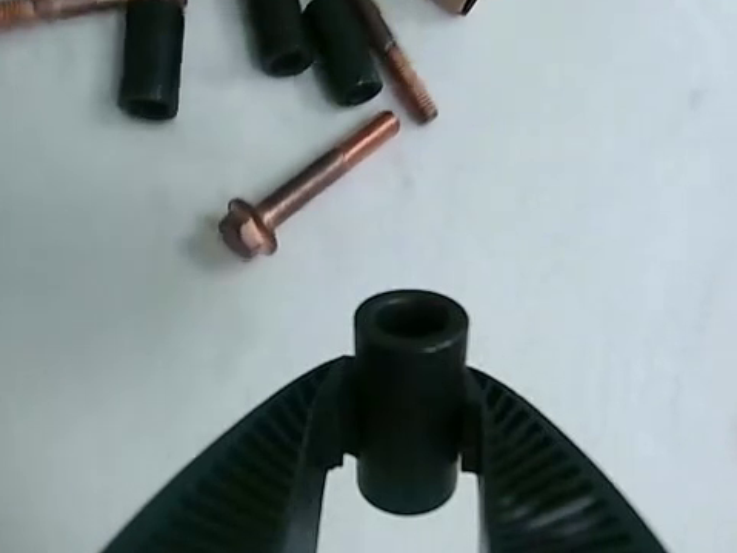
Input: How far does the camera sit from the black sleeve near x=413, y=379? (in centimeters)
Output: It's about 12.2 centimeters away.
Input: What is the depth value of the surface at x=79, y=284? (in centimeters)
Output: Estimated at 21.3 centimeters.
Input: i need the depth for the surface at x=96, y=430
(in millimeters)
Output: Roughly 204 millimeters from the viewpoint.
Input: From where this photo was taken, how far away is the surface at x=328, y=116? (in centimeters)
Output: It's about 24.7 centimeters away.
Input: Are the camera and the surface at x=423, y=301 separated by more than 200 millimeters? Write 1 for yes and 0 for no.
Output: 0
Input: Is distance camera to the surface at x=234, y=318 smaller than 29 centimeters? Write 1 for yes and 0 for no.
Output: 1
